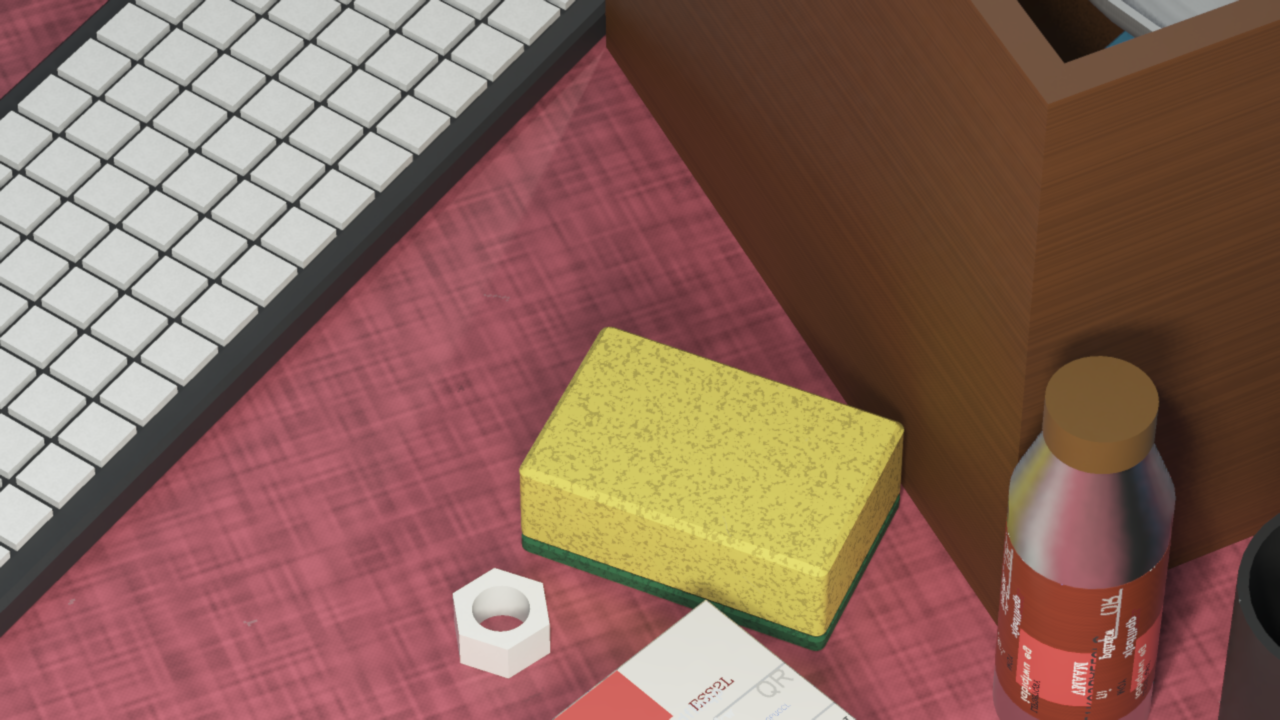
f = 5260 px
[INFO] the nut seen at (497, 601) depth estimate: 5 feet
[INFO] depth reading for the sponge seen at (711, 487): 5 feet
[INFO] the spot at pixel (796, 413) z distance from camera: 5 feet
[INFO] farther from camera (the spot at pixel (819, 359) vs the spot at pixel (1075, 143)): the spot at pixel (819, 359)
[INFO] measured depth of the bottle seen at (1085, 552): 5 feet
[INFO] estimated depth of the spot at pixel (621, 593): 5 feet
